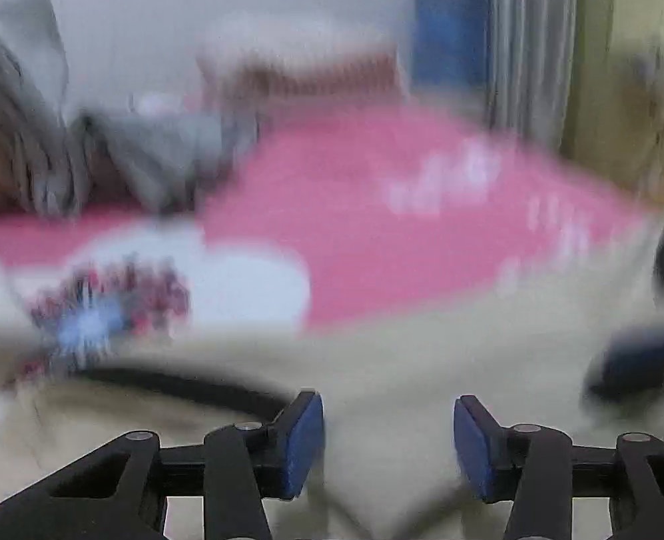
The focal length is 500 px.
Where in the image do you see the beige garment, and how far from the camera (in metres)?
[453, 362], 0.192 metres

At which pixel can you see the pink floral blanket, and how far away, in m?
(386,225), 0.338 m

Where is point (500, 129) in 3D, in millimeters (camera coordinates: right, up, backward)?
(562, 482, -1584)

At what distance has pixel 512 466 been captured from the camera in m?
0.092

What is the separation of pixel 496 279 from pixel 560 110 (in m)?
1.485

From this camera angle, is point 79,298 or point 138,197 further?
point 138,197

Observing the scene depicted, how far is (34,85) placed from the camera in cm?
34.8

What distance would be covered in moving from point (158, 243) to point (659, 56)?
6.516 ft

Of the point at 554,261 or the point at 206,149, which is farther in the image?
the point at 206,149

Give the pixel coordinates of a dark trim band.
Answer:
[186,383]

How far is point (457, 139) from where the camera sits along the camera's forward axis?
0.509 metres

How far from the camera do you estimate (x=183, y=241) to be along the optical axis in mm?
342

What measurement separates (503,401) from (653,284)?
0.481 feet

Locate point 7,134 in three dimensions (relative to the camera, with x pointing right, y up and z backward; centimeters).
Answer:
(-28.8, 12.0, -36.1)

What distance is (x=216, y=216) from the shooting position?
1.228 feet

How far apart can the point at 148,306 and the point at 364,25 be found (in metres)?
1.565

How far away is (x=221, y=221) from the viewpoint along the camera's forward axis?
0.365 m

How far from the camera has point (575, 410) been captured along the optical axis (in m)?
0.173

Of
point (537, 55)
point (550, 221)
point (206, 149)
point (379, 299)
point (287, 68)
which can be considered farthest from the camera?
point (537, 55)

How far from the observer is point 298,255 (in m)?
0.313
